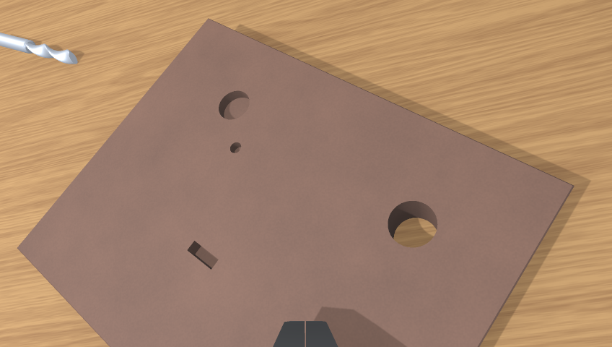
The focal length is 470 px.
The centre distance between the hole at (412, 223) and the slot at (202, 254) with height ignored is 3.3 in.
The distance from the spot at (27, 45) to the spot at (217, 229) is 7.9 in.
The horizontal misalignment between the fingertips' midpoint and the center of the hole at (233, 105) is 4.1 in.
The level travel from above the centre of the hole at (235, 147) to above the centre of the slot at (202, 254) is 1.9 in.
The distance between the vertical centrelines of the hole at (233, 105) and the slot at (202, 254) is 2.7 in.
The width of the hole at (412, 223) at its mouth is 0.7 in.
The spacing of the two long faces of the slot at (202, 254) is 0.2 in.
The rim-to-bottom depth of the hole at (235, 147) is 0.2 in.
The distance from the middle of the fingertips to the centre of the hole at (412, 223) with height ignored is 2.0 in.
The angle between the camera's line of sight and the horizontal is 61°.
